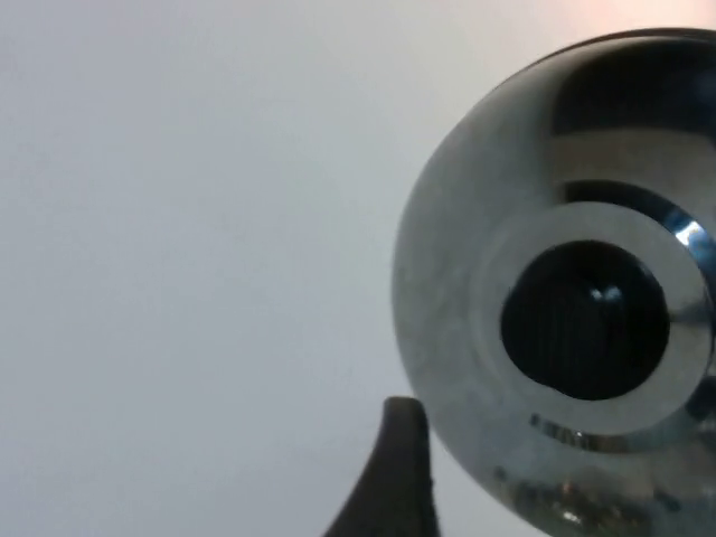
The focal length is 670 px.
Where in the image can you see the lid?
[582, 318]

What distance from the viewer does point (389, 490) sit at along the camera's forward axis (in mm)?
82

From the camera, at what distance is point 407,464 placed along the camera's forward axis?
0.088 metres
